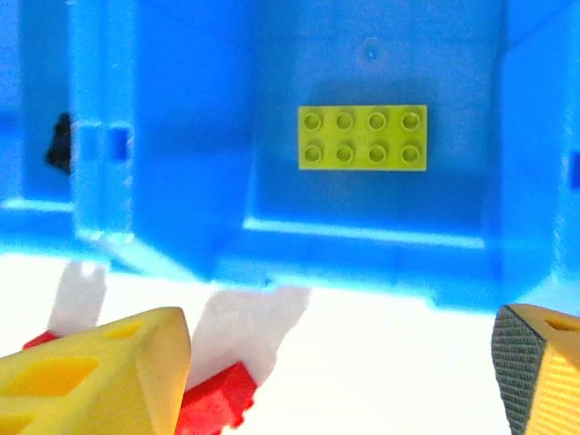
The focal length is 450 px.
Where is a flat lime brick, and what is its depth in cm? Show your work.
Location: (363, 137)
Edge pixels: (298, 138), (427, 138)
Size in pixels = 427 - 298 = 129 px
Physical size: about 6.3 cm
Depth = focal length * physical size / size in pixels = 450 * 6.3 / 129 = 22.0 cm
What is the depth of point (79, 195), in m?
0.150
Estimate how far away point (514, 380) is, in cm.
8.4
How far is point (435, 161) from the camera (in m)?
0.236
